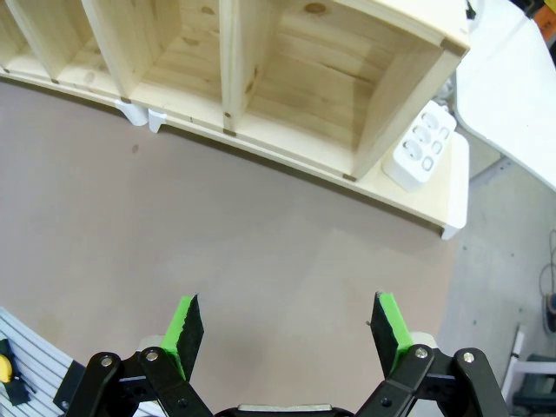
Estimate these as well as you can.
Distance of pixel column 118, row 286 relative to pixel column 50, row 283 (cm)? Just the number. 12.7
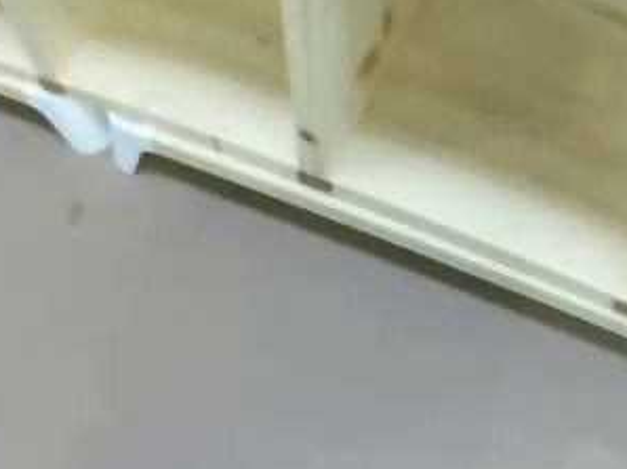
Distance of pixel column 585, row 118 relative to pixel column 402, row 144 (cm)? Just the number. 11.2
